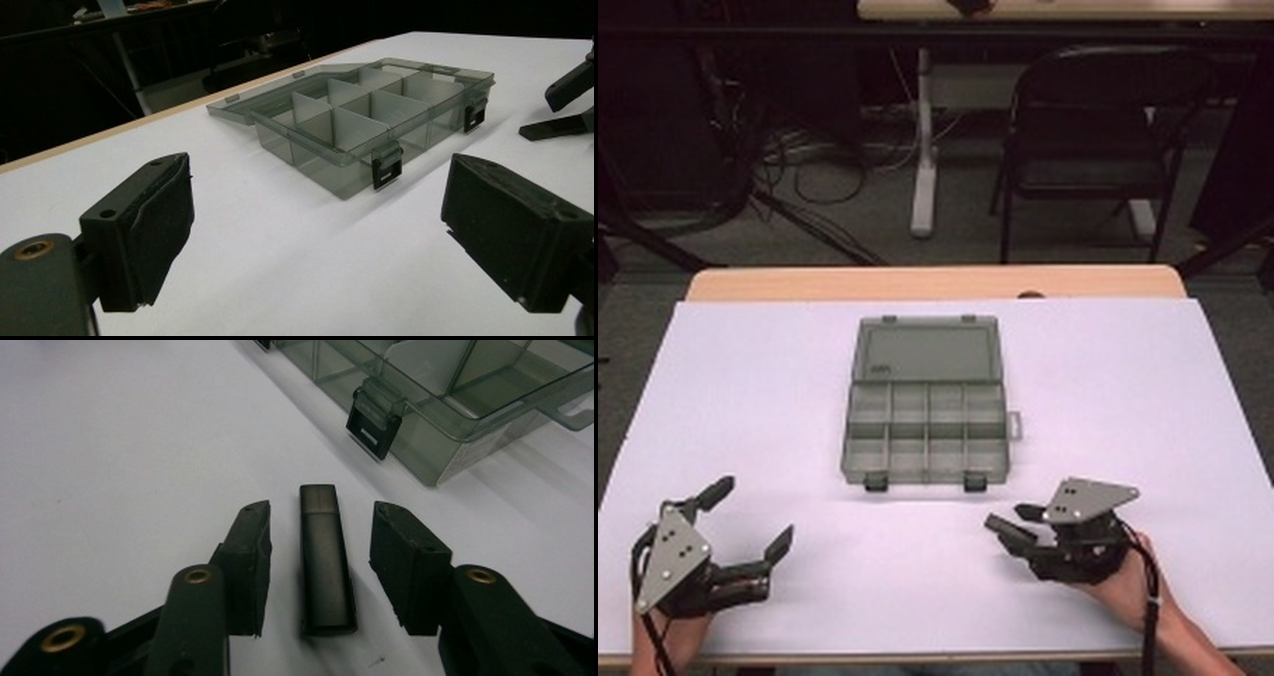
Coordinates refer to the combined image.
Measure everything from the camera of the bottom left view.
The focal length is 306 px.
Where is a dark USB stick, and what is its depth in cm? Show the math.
Pixel: (324, 564)
Opposite edges: (302, 560), (345, 559)
Span in the image = sqrt((345 - 302)^2 + (560 - 559)^2) = 43 px
Actual span ≈ 1.6 cm
Depth = focal length * actual span / span in the image = 306 * 1.6 / 43 = 11.4 cm
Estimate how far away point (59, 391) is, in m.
0.18
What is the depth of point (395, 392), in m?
0.13
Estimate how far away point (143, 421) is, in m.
0.16
